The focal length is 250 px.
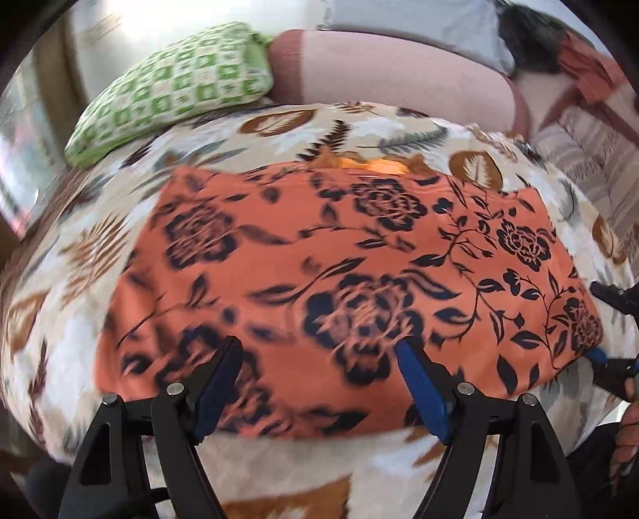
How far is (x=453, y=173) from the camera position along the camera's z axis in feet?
1.01

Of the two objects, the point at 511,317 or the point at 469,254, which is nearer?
the point at 511,317

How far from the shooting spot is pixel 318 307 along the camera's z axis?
151 millimetres

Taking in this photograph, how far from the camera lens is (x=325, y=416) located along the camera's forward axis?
0.397 feet

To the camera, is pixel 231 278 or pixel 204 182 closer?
pixel 231 278

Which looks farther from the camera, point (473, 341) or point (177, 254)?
point (177, 254)

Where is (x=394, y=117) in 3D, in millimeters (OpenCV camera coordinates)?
(162, -332, 426)

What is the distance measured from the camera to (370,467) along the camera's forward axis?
11.8 cm

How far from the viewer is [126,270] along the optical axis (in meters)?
0.16

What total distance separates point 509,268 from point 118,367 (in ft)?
1.07

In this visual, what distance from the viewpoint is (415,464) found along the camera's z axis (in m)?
0.12

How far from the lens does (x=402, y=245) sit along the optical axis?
189mm

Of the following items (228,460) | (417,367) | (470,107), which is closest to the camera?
(417,367)

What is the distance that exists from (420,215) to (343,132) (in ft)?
0.80

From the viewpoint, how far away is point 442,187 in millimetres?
238

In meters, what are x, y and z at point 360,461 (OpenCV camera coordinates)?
(0.027, 0.119, 0.121)

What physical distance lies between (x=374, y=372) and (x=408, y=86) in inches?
25.17

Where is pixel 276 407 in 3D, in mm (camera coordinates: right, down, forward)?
(-24, 75, 122)

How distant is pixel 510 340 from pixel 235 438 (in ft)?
0.69

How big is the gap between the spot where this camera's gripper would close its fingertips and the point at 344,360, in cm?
2.3

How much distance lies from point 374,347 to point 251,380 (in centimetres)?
7.6

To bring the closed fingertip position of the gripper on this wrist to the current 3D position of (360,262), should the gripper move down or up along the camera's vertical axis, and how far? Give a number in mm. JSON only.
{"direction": "up", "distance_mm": 43}

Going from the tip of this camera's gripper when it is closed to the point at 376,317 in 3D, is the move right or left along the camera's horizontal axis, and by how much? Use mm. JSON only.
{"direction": "right", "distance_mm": 36}

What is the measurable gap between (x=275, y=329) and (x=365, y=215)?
12.8 cm

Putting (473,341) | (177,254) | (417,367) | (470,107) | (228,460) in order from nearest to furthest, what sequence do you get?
(417,367), (228,460), (473,341), (177,254), (470,107)

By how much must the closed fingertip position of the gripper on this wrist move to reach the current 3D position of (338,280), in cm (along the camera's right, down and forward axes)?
(1.3, -3.1, 3.2)

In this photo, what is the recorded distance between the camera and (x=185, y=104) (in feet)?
1.16
